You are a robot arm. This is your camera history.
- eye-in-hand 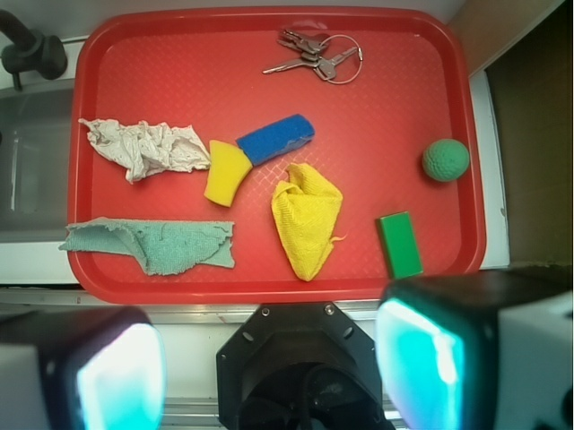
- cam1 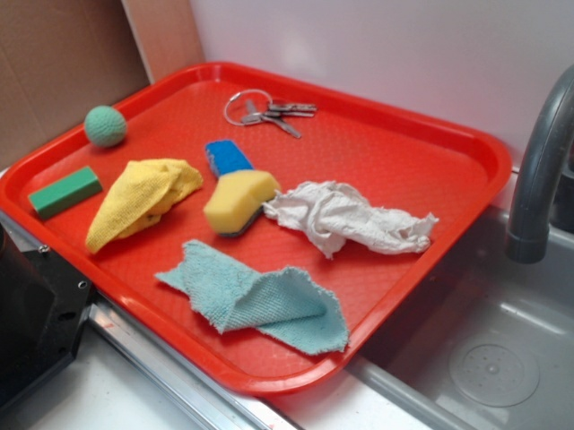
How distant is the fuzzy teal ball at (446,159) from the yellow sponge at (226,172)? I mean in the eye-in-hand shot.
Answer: 20.7 cm.
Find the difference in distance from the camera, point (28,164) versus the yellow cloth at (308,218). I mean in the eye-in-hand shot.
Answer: 4.9 cm.
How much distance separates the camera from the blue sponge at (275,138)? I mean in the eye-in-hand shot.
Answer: 28.2 cm.
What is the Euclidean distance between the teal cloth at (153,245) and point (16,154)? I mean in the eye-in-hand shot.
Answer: 19.7 cm.
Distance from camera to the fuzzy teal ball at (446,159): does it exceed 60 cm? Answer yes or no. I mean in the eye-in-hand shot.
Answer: No.
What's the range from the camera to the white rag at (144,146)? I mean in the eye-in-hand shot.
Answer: 28.6 cm.
